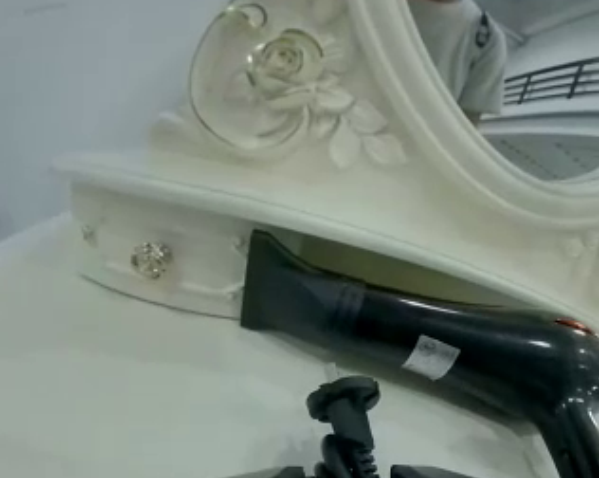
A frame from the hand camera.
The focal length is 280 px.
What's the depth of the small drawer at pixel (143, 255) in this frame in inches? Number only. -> 7.2
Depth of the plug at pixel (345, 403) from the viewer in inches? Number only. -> 3.7
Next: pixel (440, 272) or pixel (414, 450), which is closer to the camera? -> pixel (414, 450)
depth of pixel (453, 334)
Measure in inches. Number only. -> 5.8
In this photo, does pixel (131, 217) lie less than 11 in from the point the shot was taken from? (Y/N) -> Y
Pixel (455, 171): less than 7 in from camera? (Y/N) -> N
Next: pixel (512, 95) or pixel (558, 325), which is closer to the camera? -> pixel (558, 325)
